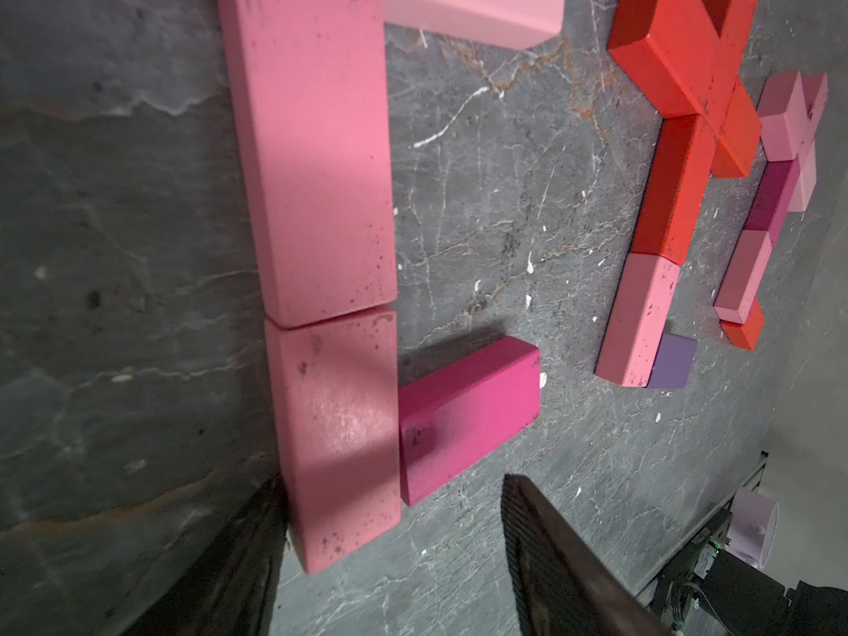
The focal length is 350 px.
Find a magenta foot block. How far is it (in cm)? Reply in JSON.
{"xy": [465, 414], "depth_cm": 10.9}
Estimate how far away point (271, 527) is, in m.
0.083
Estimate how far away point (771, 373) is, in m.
0.454
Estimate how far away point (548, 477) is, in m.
0.178
